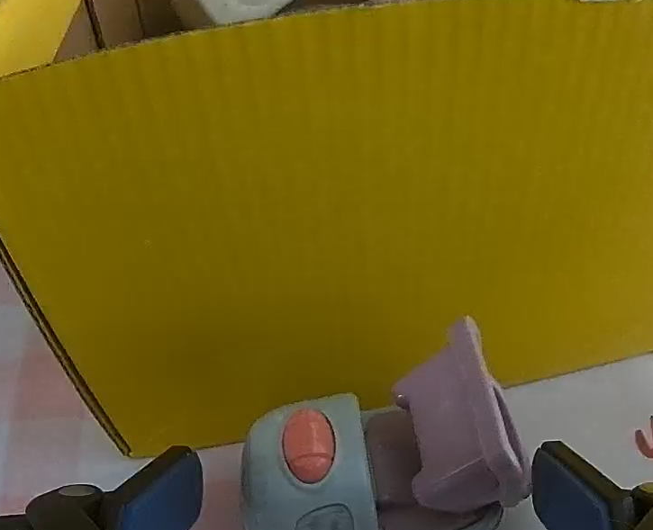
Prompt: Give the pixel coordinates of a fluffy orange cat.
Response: I can't find the fluffy orange cat in this picture.

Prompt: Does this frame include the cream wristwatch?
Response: no

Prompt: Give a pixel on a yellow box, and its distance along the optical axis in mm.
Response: (440, 176), 122 mm

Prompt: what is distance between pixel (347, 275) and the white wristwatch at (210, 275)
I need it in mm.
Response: I'd need a view that shows the white wristwatch, and this one doesn't.

